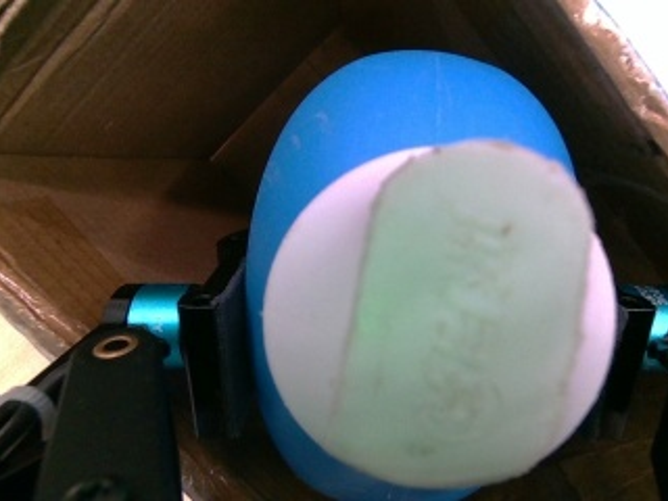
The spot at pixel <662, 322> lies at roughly 0.08 m from the camera.
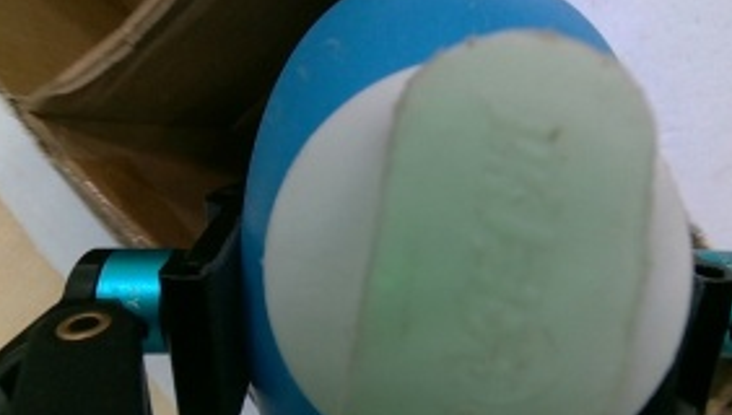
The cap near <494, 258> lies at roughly 0.06 m from the camera.
